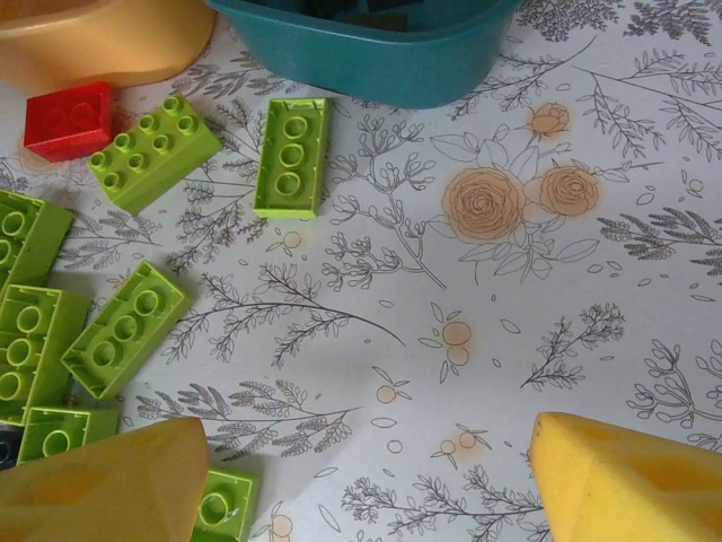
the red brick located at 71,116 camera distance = 24.1 centimetres
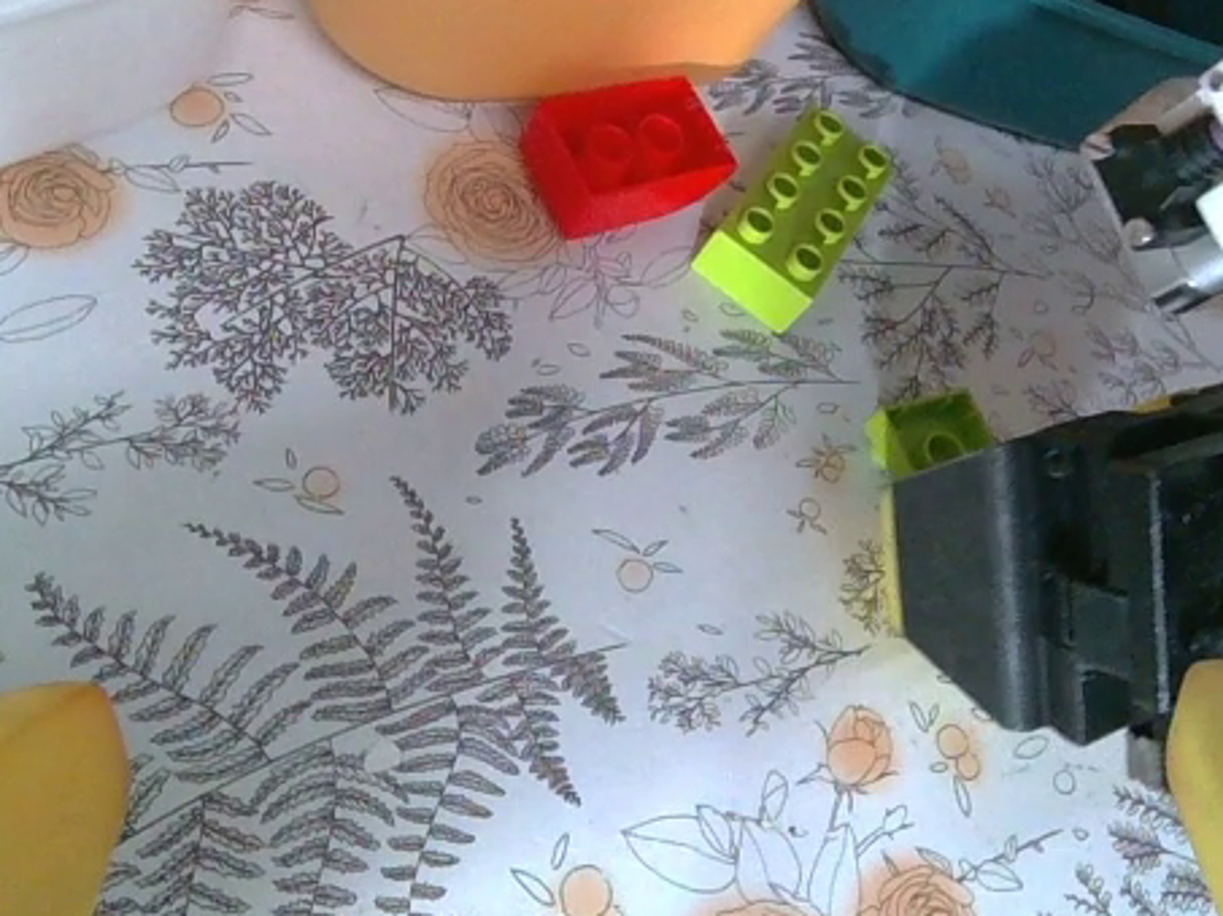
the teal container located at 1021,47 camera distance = 31.8 centimetres
